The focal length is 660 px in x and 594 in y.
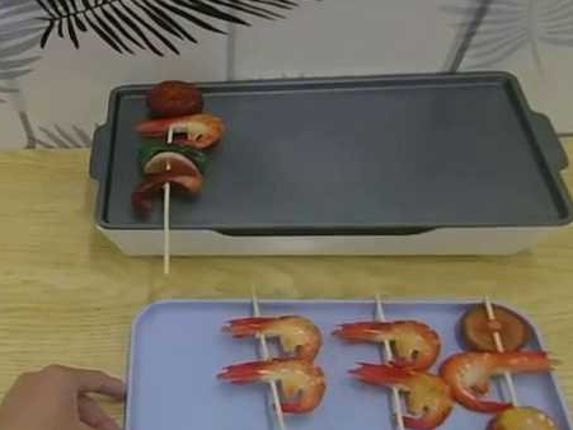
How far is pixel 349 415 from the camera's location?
49.3cm

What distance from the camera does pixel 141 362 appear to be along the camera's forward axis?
49.3 cm

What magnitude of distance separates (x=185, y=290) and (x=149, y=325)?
0.055 metres

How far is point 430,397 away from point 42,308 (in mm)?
314

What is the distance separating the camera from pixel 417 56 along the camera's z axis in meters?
0.636

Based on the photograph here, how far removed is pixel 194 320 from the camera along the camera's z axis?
1.724 ft

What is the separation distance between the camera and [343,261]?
1.954 ft

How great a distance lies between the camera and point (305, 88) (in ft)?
2.194

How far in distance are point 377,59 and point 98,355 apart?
378 millimetres

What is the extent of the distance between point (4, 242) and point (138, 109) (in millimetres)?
188

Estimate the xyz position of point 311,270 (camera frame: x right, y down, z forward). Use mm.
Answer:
(19, 52, 588)

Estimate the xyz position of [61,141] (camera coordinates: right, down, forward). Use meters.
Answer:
(-0.231, -0.087, 0.659)

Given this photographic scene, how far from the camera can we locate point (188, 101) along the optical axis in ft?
1.936

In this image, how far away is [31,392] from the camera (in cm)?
39.3

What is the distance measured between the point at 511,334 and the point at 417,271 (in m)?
0.088

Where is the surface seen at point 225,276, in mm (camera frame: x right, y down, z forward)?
(-52, 59, 571)

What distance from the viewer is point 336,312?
543 mm
